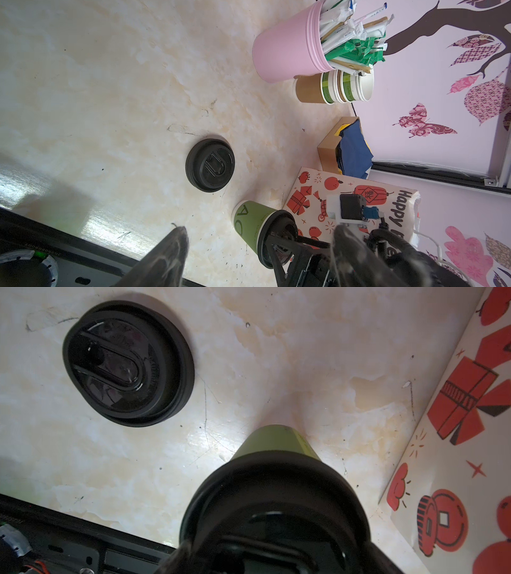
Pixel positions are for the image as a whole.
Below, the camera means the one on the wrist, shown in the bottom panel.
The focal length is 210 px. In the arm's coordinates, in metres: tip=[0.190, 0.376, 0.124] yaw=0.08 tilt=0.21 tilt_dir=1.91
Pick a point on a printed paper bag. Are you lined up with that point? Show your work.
Printed paper bag: pixel (506, 417)
Going straight down, the gripper lands at: (280, 455)
Gap right in the image ≈ 0.120 m
Gap up in the image ≈ 0.053 m
Image right, in the arm's axes = (cos(yaw), sin(yaw)) = (cos(0.08), sin(0.08)) = (0.997, 0.080)
Image up, in the arm's axes = (-sin(yaw), cos(yaw)) = (-0.080, 0.997)
Move = gap right × image right + gap up × image up = 0.120 × (0.997, 0.080) + 0.053 × (-0.080, 0.997) = (0.115, 0.062) m
Target = tip + move = (0.190, 0.376) + (0.115, 0.062) = (0.305, 0.438) m
Distance to move = √(0.115² + 0.062²) = 0.131 m
Lined up (within 0.02 m)? 0.131 ≥ 0.02, so no
